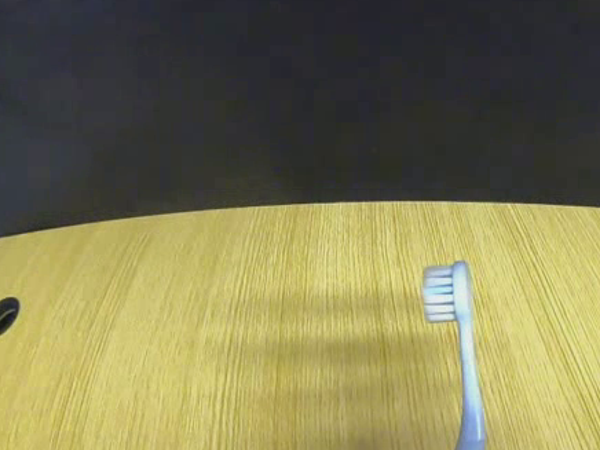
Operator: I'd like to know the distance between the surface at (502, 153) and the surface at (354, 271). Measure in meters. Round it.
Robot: Roughly 0.19 m.
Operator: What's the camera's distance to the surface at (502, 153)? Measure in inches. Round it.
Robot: Roughly 15 in.
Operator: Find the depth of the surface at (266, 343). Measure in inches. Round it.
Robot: Roughly 13 in.
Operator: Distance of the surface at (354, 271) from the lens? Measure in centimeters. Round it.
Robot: Roughly 37 cm.
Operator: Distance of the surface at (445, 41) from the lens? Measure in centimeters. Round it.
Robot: Roughly 31 cm.
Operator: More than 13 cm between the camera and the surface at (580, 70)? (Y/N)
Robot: Y.
